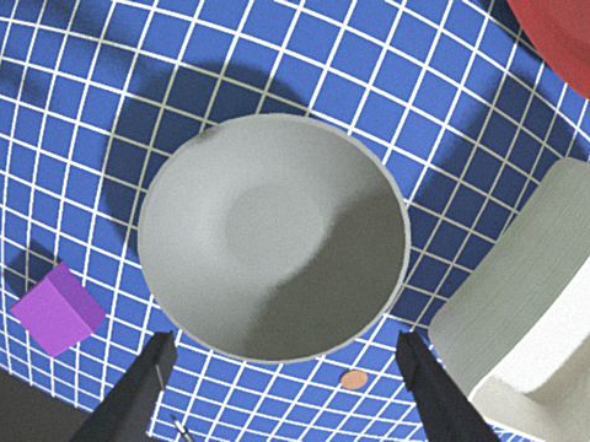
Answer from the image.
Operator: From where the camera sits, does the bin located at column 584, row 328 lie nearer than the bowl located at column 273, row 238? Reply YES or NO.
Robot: NO
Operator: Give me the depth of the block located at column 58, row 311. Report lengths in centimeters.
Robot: Approximately 22.1 cm.
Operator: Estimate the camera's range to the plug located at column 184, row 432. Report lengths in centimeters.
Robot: Estimated at 29.9 cm.
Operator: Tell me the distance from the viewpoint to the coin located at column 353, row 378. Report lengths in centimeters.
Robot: Estimated at 28.5 cm.
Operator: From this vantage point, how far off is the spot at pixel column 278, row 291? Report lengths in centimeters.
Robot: It's roughly 24.6 cm from the lens.
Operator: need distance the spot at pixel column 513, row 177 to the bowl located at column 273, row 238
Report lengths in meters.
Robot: They're about 0.181 m apart.
